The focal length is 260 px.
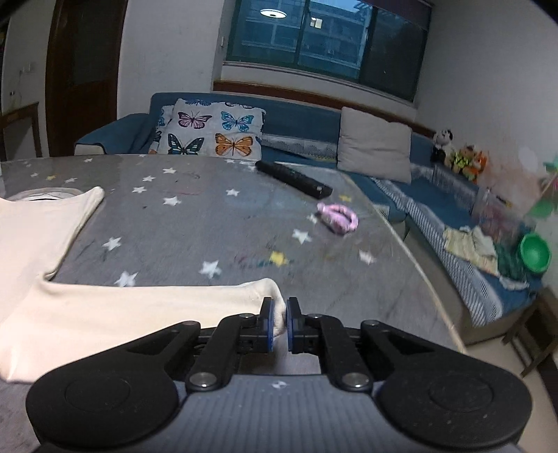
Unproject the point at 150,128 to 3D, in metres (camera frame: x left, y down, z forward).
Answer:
(0.868, -0.766, 1.486)

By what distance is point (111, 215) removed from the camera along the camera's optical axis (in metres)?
0.30

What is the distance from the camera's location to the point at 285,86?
2.03m

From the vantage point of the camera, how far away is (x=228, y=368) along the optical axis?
62 millimetres

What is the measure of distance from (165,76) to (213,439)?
6.954 ft

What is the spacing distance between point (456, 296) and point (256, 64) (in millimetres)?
2314

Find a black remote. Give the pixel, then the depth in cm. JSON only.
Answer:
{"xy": [295, 178], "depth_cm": 45.8}

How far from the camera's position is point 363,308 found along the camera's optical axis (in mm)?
245

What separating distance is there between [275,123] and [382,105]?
135.3cm

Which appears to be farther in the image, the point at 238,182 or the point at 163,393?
the point at 238,182

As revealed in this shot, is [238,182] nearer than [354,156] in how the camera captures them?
Yes

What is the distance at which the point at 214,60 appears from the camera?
1536 mm

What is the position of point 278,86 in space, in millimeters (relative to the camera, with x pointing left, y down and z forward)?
(-1, -1376, 2014)

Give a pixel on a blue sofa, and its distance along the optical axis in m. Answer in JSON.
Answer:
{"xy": [299, 120], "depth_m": 1.649}

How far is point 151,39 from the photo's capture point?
1.32 meters

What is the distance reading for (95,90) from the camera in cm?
154.9

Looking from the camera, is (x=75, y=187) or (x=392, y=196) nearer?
(x=75, y=187)

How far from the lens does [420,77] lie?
2149 millimetres

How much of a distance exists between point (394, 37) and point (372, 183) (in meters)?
1.92

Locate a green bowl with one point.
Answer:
[535, 251]
